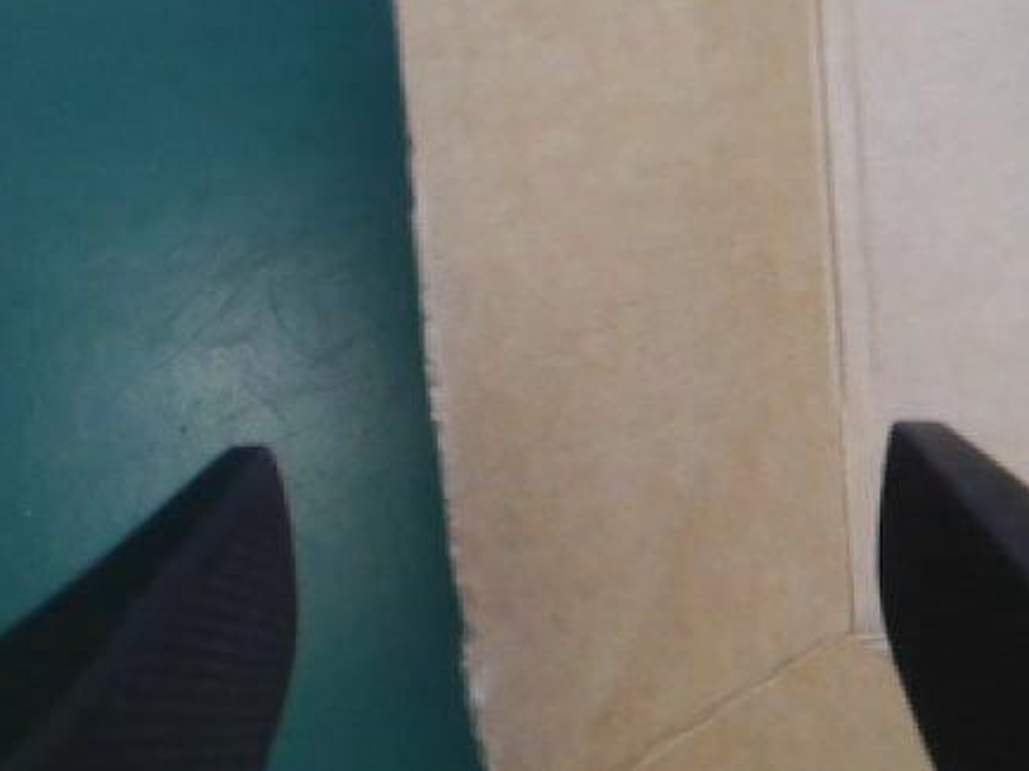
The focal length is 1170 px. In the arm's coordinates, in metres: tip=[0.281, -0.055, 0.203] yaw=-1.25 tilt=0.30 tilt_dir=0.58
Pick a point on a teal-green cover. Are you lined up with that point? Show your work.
Teal-green cover: at (119, 199)
Going straight down, the gripper lands at: (627, 312)
Offset right in the picture ~ -0.114 m
Offset up in the picture ~ 0.027 m
Picture right, in the arm's axes = (cos(yaw), sin(yaw)) = (cos(-1.25), sin(-1.25)) = (0.315, -0.949)
Picture up, in the arm's axes = (-sin(yaw), cos(yaw)) = (0.949, 0.315)
Move = offset right * picture right + offset up * picture up = -0.114 * (0.315, -0.949) + 0.027 * (0.949, 0.315) = (-0.010, 0.117) m
New position = tip + move = (0.281, -0.055) + (-0.010, 0.117) = (0.271, 0.062) m
Length of the move = sqrt((-0.010)**2 + 0.117**2) = 0.117 m
Lined up (within 0.02 m)? 0.117 >= 0.02, so no
